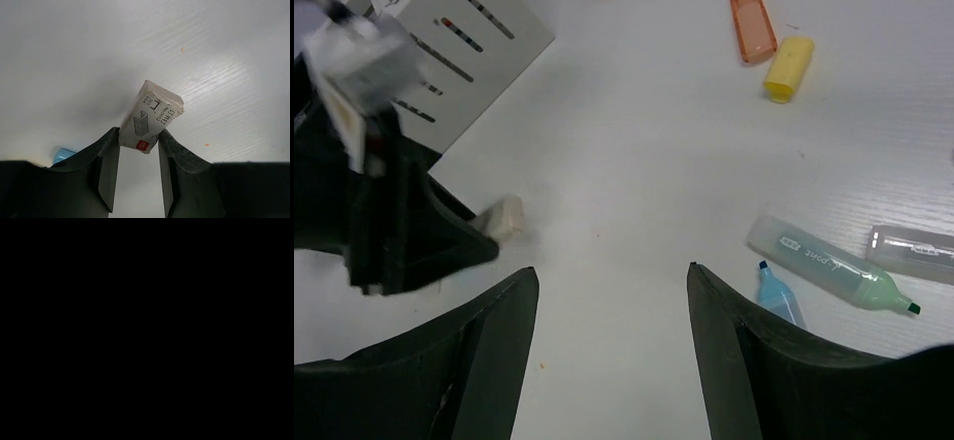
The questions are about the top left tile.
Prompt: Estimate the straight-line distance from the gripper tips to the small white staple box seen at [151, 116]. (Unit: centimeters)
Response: 3.1

